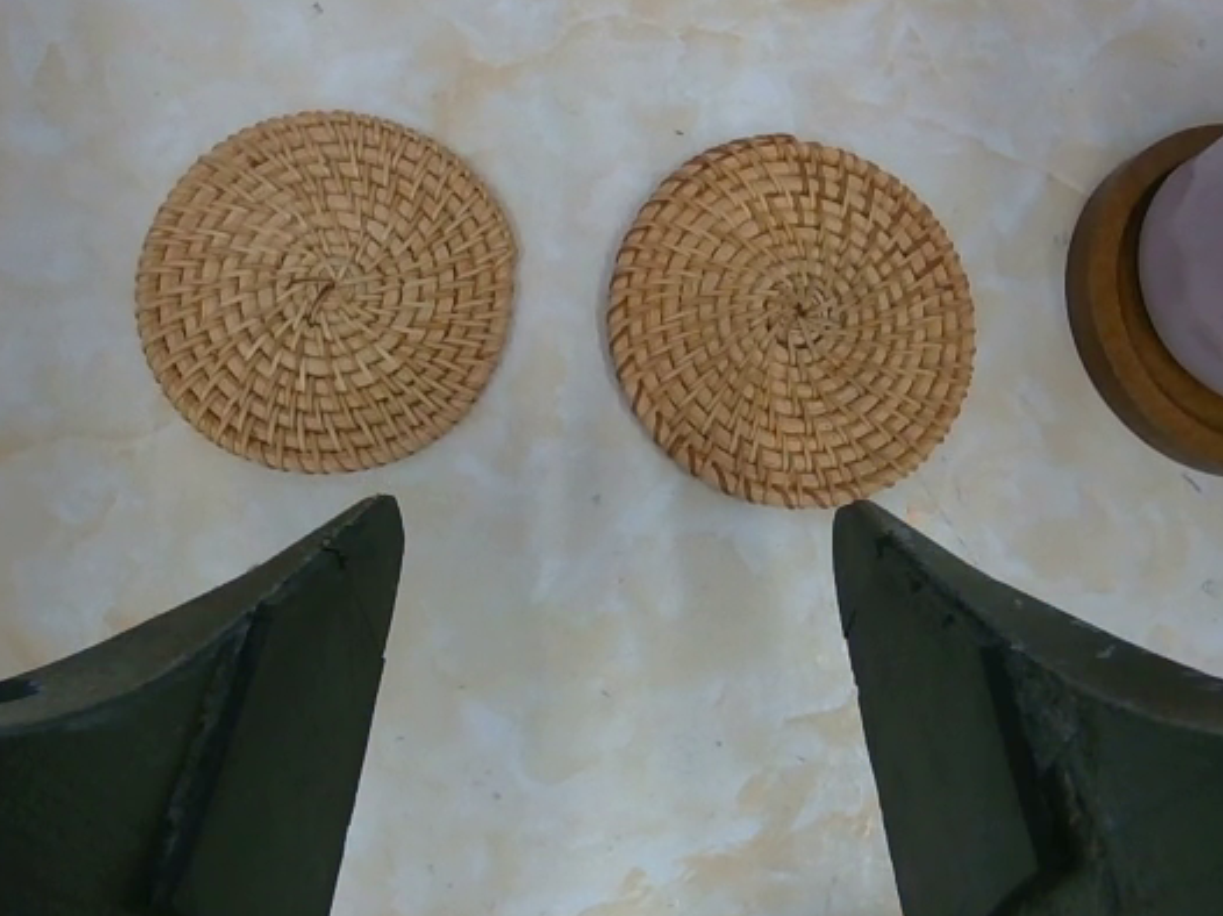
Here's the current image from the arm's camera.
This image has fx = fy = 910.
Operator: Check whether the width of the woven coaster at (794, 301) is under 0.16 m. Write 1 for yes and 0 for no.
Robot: 1
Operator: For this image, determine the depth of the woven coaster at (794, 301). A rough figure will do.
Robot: 0.26 m
